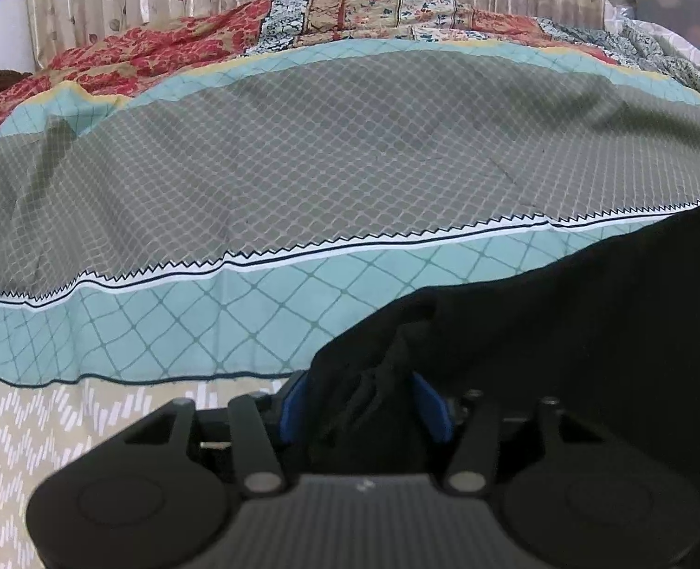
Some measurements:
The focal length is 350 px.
Input: Depth-wise, which is further back, the red floral quilt at column 139, row 58 or point column 272, row 327?
Output: the red floral quilt at column 139, row 58
Input: what is distance of the checked bed cover at column 310, row 165 to the camera
Output: ~10.0 in
Input: Point column 326, row 119 vs point column 295, row 27: is the first one nearer the camera?
Output: yep
Input: Camera-to-point column 474, row 133 range?
Output: ~10.9 in
Input: If I'm looking through this camera, how far away is point column 135, row 82?
Output: ~15.5 in
Input: Checking: how far is point column 324, row 211 from my camera right now?
Output: ~9.0 in
Input: For the log: distance between the red floral quilt at column 139, row 58 and the checked bed cover at column 310, row 165?
Output: ~20.7 in
